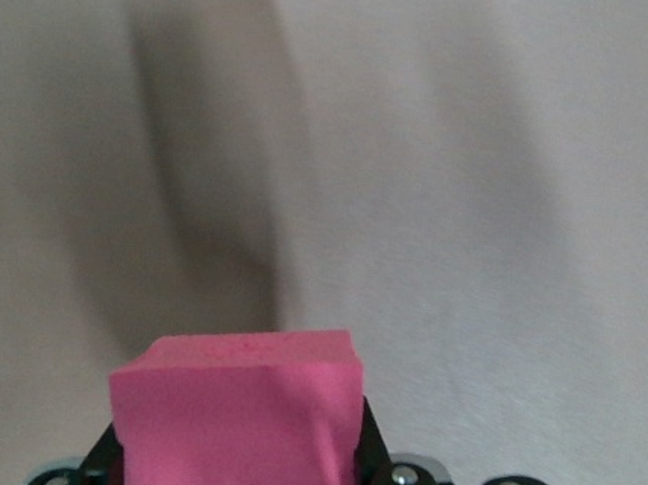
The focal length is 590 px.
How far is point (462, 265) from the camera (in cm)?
24.4
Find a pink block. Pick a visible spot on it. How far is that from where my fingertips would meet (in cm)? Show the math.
Where the fingertips would meet: pixel (247, 420), depth ~ 16.4 cm
Pink block: pixel (237, 428), depth ~ 12.7 cm
Ahead = object depth - fingertip depth = 12.7 - 16.4 = -3.7 cm
Right of the fingertips ~ 0.0 cm
Down from the fingertips ~ -1.2 cm
Distance = sqrt(ahead**2 + right**2 + down**2) = sqrt((-3.7)**2 + 0.0**2 + (-1.2)**2) = 3.9 cm
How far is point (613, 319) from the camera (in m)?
0.242
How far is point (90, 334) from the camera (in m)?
0.243
